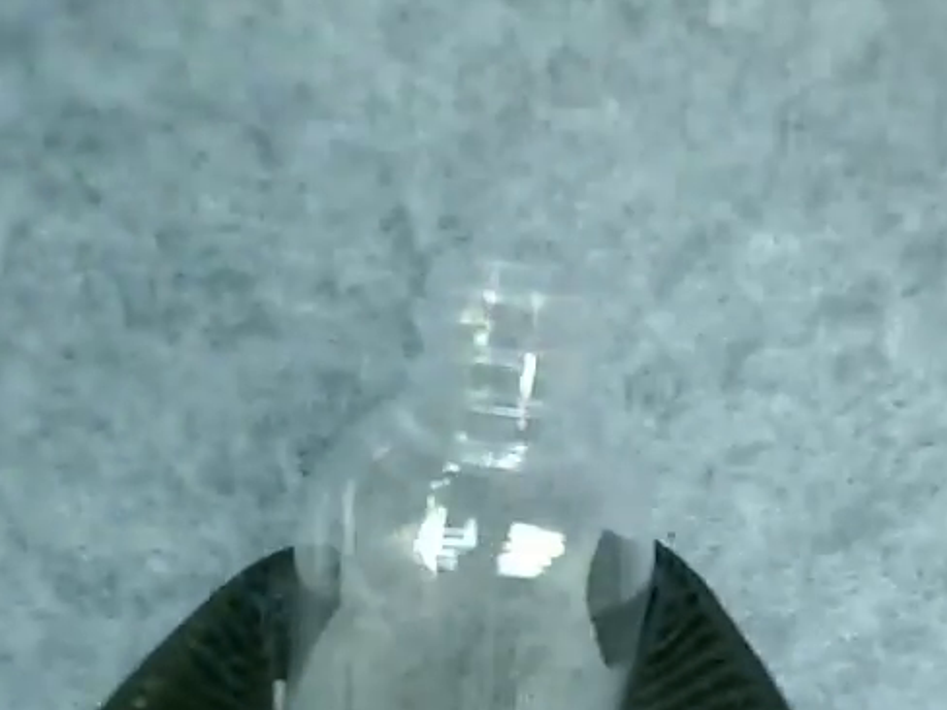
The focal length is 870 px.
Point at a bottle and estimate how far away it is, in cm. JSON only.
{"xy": [472, 584], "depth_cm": 11.7}
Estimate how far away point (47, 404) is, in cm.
12.1
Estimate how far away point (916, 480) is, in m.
0.129
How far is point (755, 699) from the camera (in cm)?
9.3
